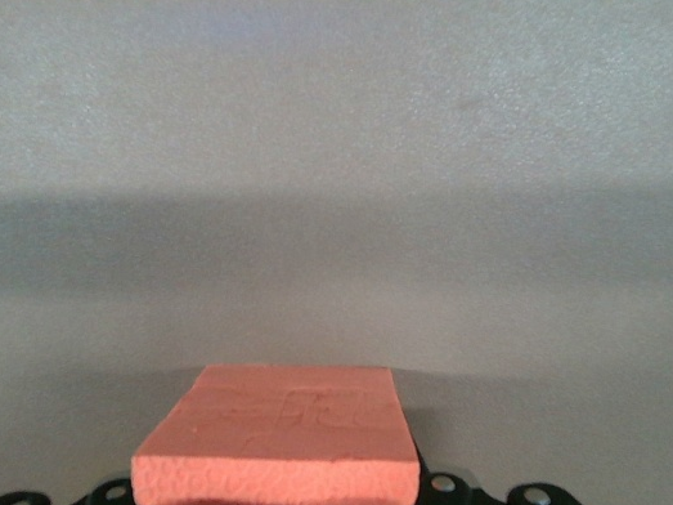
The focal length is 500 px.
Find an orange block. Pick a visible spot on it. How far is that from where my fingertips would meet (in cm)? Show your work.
Where the fingertips would meet: pixel (294, 433), depth: about 16.4 cm
Orange block: pixel (277, 461), depth: about 10.1 cm
Forward = object depth - fingertip depth = 10.1 - 16.4 = -6.3 cm
Right of the fingertips: about 0.1 cm
Down from the fingertips: about -1.7 cm
Distance = sqrt(forward^2 + right^2 + down^2) = sqrt((-6.3)^2 + 0.1^2 + (-1.7)^2) = 6.5 cm
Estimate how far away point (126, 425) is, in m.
0.164
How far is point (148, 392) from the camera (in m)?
0.162
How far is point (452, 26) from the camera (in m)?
0.143
